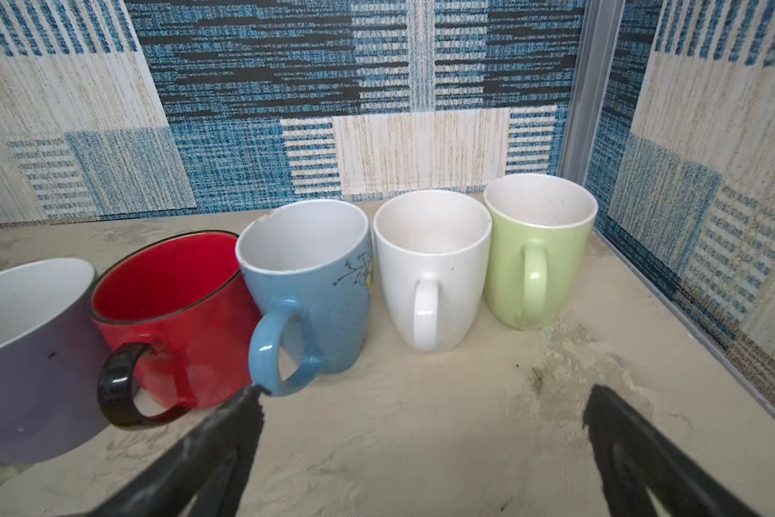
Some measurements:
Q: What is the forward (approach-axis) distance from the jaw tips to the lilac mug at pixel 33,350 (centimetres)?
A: Roughly 6.9 cm.
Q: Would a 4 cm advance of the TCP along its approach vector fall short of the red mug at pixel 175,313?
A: Yep.
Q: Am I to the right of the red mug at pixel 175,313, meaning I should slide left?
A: Yep.
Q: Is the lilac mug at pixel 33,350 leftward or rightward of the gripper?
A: Left.
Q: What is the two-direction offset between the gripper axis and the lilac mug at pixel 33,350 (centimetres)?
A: Left by 20.7 cm; down by 5.1 cm.
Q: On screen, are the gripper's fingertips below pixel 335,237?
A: Yep.
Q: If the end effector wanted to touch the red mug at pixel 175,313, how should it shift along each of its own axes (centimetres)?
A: Left by 13.6 cm; down by 3.8 cm; forward by 8.2 cm.
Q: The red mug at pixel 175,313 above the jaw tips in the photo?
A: Yep.
